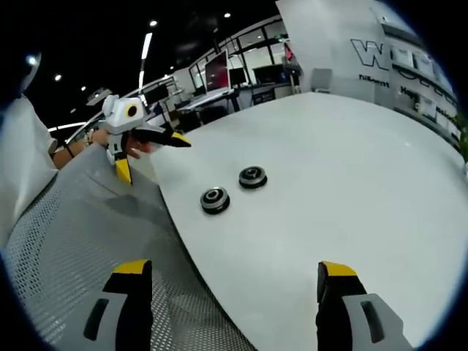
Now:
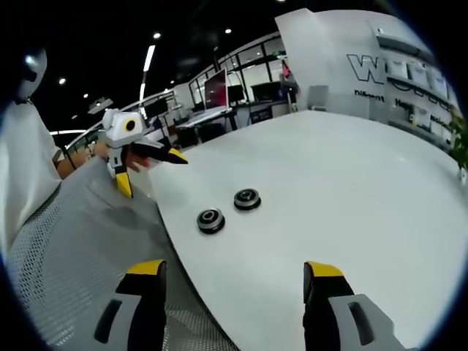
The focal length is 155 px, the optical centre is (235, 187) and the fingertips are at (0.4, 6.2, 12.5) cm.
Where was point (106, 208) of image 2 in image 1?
[105, 195]
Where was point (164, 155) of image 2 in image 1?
[167, 139]
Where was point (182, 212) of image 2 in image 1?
[185, 192]
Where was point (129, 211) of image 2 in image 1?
[129, 198]
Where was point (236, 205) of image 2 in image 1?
[241, 183]
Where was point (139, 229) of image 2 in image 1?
[140, 215]
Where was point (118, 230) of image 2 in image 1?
[118, 217]
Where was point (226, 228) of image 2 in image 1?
[230, 207]
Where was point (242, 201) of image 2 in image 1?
[247, 179]
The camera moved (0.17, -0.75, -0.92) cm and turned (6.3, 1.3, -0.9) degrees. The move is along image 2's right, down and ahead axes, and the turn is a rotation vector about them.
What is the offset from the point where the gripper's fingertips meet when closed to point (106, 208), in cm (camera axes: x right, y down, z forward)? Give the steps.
In image 1: (105, 195)
Lens distortion: too large to triangulate
Depth ≈ 17.8 cm
Right of the camera ≈ -20.2 cm
Down from the camera ≈ 3.3 cm
Offset = (right, down, depth) - fingertips = (-20.2, 3.3, 17.8) - (0.4, 6.2, 12.5) = (-20.6, -2.9, 5.3) cm
Between the fingers? no
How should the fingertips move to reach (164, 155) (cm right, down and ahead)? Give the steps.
In image 1: (167, 139)
Lens distortion: small
Corrected for the turn = (167, 139) rotated by (-6.3, -1.3, 0.9) degrees = (165, 156)
Parallax in x = 165 - 164 = 1 px, too small to triangulate
Depth ≈ 29.1 cm
Right of the camera ≈ -14.5 cm
Down from the camera ≈ -6.7 cm
Offset = (right, down, depth) - fingertips = (-14.5, -6.7, 29.1) - (0.4, 6.2, 12.5) = (-14.9, -12.9, 16.6) cm
Between the fingers? no
